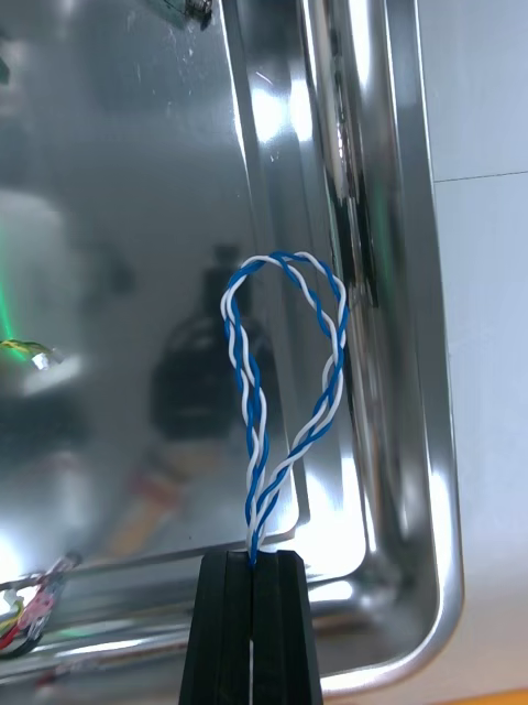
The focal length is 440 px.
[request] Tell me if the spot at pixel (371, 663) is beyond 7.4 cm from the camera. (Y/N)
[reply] Y.
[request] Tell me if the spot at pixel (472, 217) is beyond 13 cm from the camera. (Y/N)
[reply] Y.
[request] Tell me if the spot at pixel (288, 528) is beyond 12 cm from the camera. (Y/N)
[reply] Y.
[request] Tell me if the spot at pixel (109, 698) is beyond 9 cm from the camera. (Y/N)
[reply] Y.
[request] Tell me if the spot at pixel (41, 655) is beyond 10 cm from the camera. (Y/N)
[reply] Y.
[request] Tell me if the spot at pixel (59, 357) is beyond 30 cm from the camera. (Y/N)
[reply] N.
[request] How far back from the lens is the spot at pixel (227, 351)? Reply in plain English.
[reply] The spot at pixel (227, 351) has a depth from the camera of 17.4 cm.
